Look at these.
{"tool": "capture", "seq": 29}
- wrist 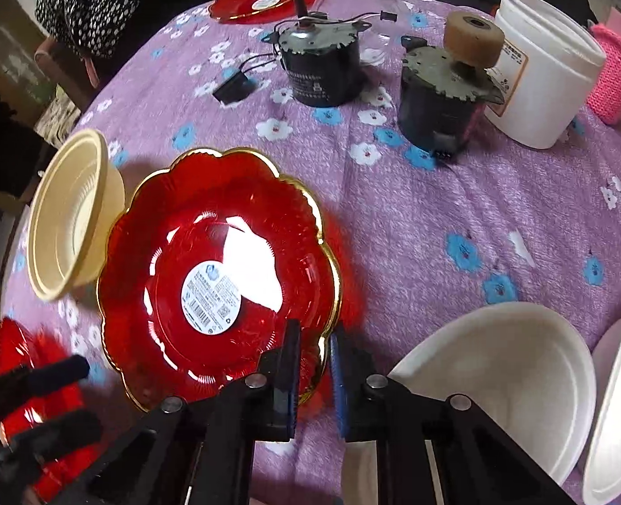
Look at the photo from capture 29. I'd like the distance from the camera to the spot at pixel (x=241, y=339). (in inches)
Approx. 5.6 inches.
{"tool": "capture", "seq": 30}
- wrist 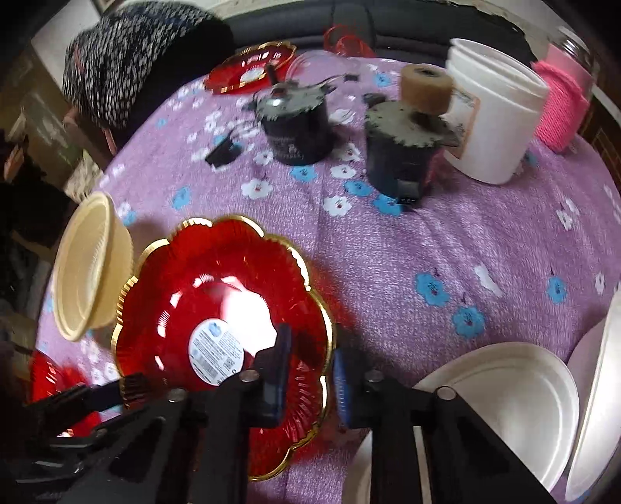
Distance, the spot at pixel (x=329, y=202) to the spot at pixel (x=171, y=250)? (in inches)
Approx. 4.6 inches.
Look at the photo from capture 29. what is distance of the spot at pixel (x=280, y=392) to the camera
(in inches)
Approx. 2.9 inches.
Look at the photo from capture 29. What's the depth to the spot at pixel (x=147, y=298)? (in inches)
Approx. 6.2 inches.
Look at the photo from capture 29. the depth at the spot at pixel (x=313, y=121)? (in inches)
Approx. 7.3 inches.
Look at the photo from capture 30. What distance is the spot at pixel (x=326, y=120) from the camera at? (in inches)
Approx. 6.5 inches.
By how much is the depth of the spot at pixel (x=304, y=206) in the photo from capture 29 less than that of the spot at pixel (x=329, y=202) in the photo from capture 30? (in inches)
1.8 inches.
